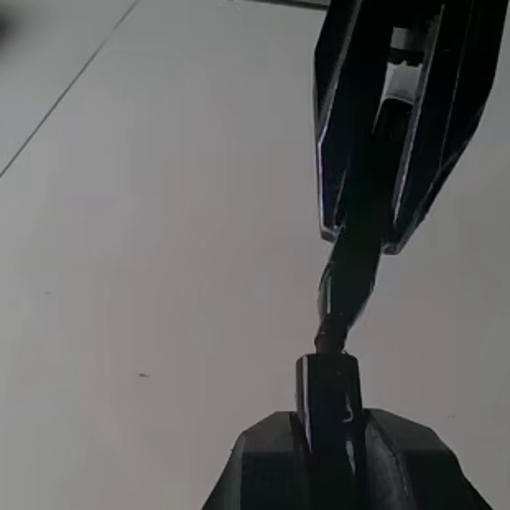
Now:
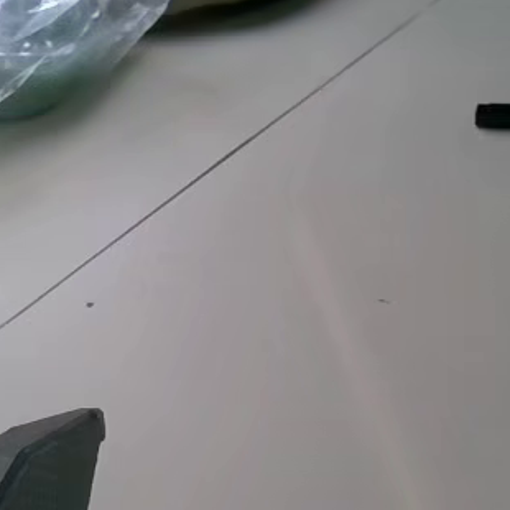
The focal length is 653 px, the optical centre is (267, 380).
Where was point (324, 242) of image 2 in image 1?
[72, 326]
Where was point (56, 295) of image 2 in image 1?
out of view
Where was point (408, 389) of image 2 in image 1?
[192, 466]
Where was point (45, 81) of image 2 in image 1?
out of view
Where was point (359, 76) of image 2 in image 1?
[61, 124]
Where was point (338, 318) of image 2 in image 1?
[106, 409]
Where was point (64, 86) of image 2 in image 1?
out of view
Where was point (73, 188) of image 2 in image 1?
out of view
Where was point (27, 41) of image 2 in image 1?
out of view
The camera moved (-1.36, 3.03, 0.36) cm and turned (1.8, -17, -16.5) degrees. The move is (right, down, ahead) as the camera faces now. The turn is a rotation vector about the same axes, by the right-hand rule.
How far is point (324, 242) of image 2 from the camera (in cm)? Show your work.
Match in image 1: (72, 326)
Lens distortion: small
Without the rotation = (72, 326) rotated by (-1.8, 17, 16.5) degrees = (288, 324)
Shift in y = 324 - 242 = 82 px
Pixels from centre = 324 - 380 = -56 px
Depth = (focal length * move down - pixels from centre * move ahead) / shift = (653 * 3.03 - (-56) * 0.36) / 82 = (1978.59 - (-20.16)) / 82 = 1998.75 / 82 = 24.4 cm
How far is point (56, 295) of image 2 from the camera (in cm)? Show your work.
Match in image 1: out of view, so can't triangulate
Depth by eye: about 22.9 cm
